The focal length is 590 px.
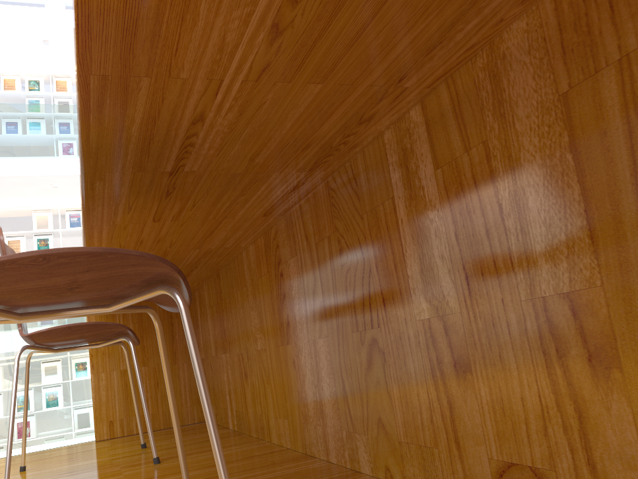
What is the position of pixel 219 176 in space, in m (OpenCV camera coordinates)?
(-0.18, -0.11, 1.03)

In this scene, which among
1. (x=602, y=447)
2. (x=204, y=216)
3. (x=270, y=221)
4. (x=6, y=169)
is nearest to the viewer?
(x=602, y=447)

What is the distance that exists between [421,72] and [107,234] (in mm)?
870

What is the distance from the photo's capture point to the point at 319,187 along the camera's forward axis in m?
1.19

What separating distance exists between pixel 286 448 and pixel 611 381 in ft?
3.57

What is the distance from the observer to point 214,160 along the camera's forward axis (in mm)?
945

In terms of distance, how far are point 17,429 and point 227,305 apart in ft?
3.39

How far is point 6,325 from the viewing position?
2.35 m

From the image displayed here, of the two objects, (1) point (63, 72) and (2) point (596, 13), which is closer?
(2) point (596, 13)

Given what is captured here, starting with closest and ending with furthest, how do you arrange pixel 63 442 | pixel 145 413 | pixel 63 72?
pixel 145 413, pixel 63 442, pixel 63 72

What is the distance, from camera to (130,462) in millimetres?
1643

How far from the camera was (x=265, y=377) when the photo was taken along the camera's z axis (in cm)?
164

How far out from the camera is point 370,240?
999 mm

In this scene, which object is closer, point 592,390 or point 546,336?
point 592,390

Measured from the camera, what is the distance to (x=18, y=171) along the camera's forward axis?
698cm

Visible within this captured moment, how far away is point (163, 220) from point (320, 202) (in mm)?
352

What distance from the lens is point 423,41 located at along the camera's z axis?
2.16 feet

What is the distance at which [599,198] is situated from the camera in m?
0.56

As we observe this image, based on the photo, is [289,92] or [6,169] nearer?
[289,92]

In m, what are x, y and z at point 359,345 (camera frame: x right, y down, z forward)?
(0.07, 0.19, 1.07)

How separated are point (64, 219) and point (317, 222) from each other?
33.2 ft

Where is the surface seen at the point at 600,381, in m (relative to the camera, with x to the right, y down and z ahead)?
(0.27, 0.14, 0.57)

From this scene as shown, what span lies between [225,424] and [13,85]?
7.91 meters
